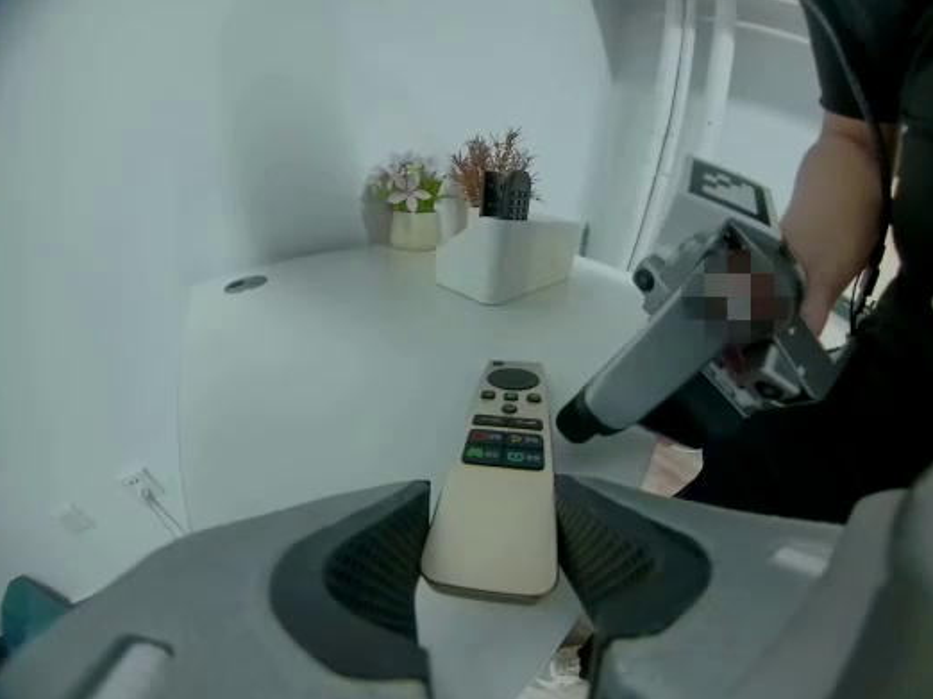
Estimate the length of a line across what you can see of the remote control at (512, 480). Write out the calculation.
Actual span ≈ 4.2 cm
Endpoints: (445, 480), (553, 480)
Apparent span = 553 − 445 = 108 px
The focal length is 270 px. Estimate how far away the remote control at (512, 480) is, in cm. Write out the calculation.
Distance from the camera = focal length × actual span ÷ apparent span = 270 × 4.2 ÷ 108 = 10.5 cm
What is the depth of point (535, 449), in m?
0.111
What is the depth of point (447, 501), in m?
0.093
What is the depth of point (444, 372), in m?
0.220
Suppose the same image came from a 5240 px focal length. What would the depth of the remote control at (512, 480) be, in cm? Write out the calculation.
Distance from the camera = focal length × actual span ÷ apparent span = 5240 × 4.2 ÷ 108 = 203.8 cm
